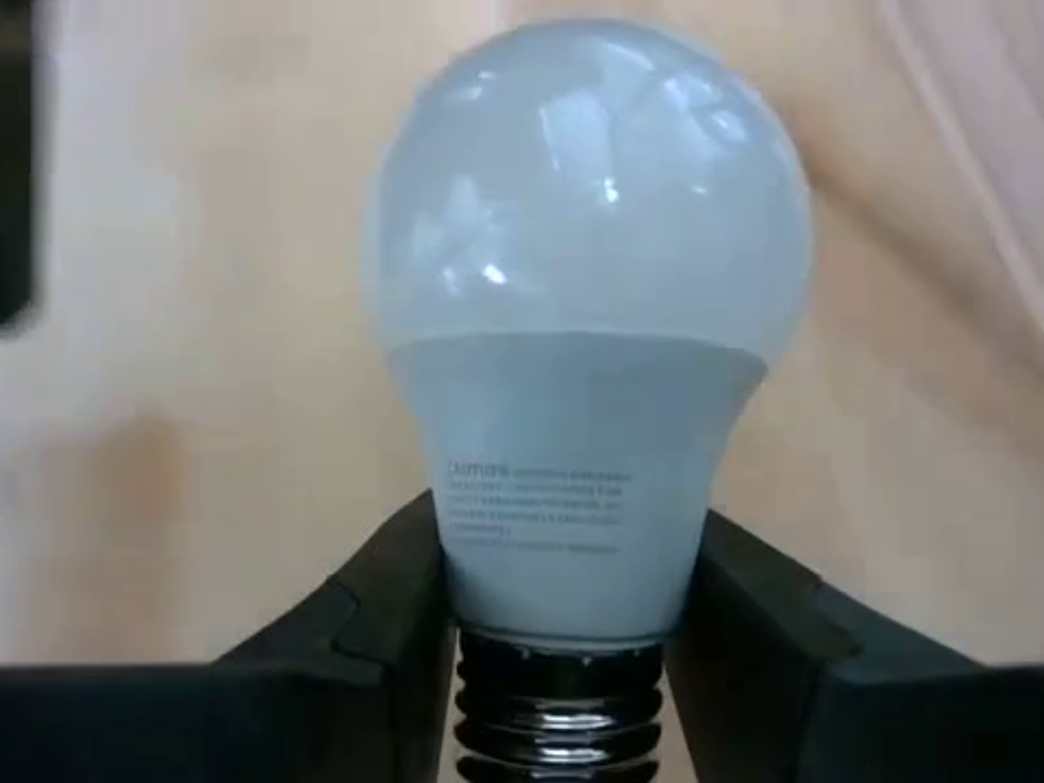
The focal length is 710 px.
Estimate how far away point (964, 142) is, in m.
0.163
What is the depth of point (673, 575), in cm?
7.9
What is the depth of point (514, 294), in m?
0.073
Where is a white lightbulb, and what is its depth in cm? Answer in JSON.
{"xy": [592, 227], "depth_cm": 7.1}
